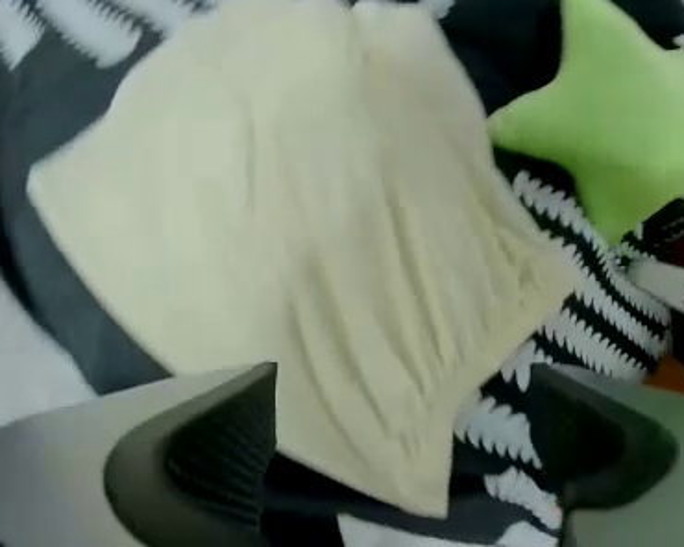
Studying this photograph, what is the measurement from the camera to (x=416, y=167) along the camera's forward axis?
22.5 centimetres

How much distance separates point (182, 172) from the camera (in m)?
0.194

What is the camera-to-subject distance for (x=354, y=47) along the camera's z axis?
8.98 inches

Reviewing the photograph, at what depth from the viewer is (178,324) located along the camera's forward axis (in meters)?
0.183

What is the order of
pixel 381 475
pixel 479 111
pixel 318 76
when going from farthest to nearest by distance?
pixel 479 111, pixel 318 76, pixel 381 475

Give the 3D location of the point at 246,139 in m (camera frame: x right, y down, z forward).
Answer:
(-0.078, -0.102, 0.205)

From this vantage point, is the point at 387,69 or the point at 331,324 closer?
the point at 331,324

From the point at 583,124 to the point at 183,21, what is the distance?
0.439m

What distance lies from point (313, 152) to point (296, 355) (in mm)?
152

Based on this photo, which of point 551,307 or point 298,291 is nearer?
point 298,291

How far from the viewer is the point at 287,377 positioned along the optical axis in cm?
18.8

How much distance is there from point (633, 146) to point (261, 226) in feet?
1.207

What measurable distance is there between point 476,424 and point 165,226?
28.1 centimetres

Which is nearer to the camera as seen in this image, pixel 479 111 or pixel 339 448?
pixel 339 448

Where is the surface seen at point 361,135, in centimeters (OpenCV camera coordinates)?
(1.3, -11.7, 22.0)

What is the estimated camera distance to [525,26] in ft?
0.754

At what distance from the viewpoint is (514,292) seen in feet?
0.741

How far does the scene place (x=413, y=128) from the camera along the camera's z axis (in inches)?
9.09

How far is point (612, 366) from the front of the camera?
23.7 centimetres

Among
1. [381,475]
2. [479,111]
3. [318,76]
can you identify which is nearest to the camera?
[381,475]

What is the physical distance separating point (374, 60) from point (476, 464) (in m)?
0.394

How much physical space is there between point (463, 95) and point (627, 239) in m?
0.335

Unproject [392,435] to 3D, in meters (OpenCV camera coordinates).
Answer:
(0.033, 0.120, 0.192)
